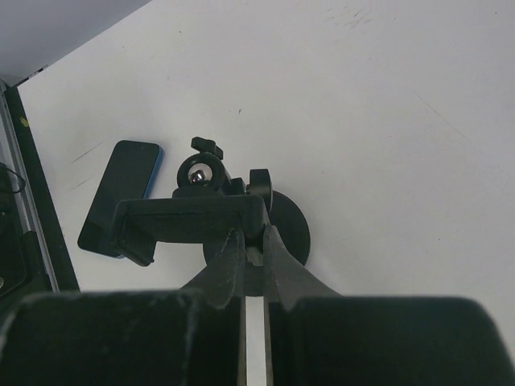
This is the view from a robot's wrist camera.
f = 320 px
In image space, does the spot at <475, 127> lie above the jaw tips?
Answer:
Yes.
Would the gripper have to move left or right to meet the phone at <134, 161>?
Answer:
Left.
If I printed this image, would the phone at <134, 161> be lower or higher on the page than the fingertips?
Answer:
Higher.
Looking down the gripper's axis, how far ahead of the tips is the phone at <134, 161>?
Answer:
Approx. 0.203 m.
